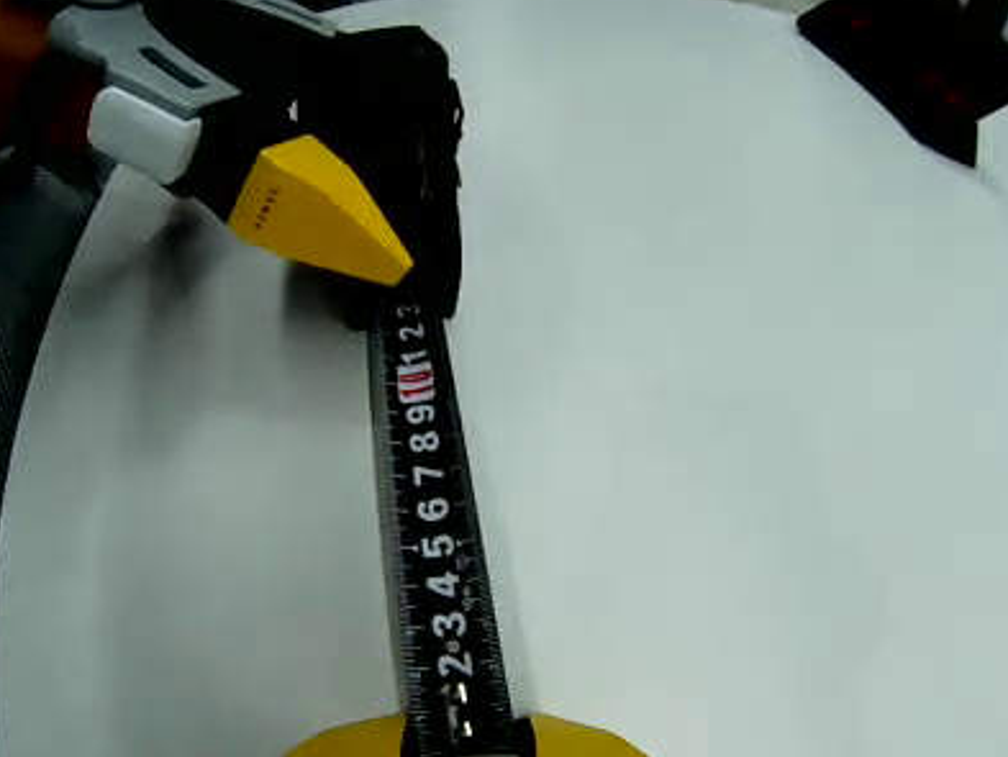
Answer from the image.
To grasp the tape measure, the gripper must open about 0.022 m.
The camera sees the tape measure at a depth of 0.108 m.
